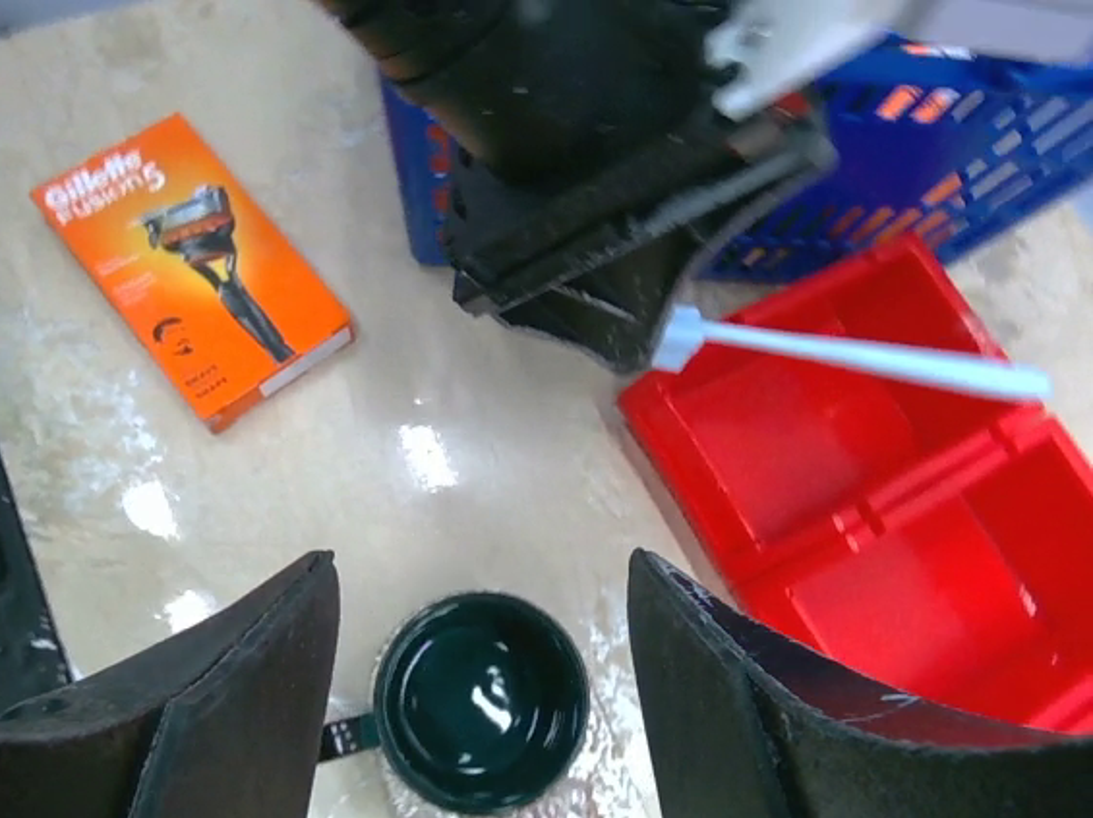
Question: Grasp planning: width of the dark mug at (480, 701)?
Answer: 8.8 cm

